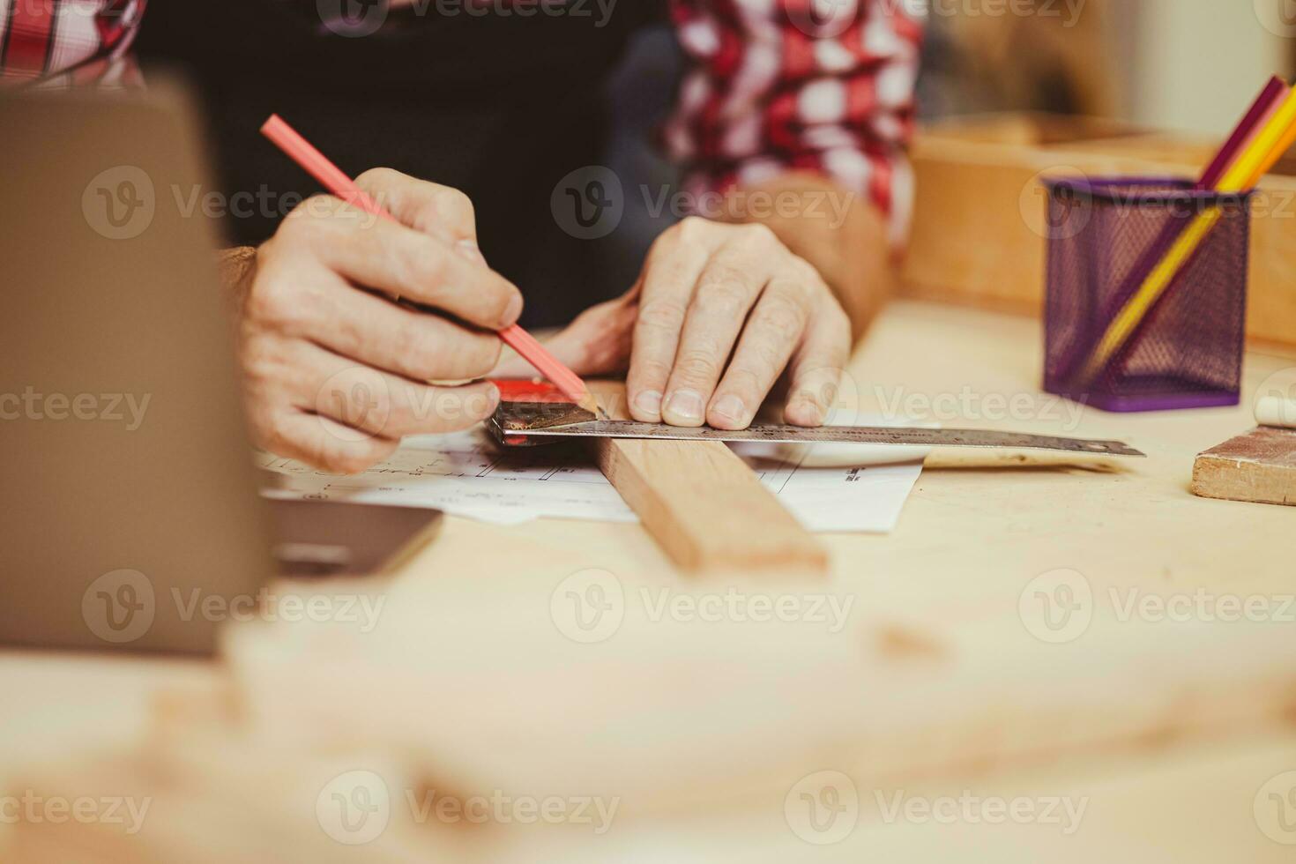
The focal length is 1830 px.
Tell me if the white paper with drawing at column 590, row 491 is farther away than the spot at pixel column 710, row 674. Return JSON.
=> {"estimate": true}
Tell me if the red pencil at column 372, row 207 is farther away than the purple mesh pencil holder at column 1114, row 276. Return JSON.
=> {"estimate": false}
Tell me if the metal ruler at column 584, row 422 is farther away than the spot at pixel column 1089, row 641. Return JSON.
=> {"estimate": true}
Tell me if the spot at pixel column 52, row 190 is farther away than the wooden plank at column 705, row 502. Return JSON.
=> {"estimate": false}
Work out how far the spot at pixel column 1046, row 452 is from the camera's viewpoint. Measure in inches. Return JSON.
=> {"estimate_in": 30.0}
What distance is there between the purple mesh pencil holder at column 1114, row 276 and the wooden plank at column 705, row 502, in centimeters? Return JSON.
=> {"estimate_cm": 31.8}
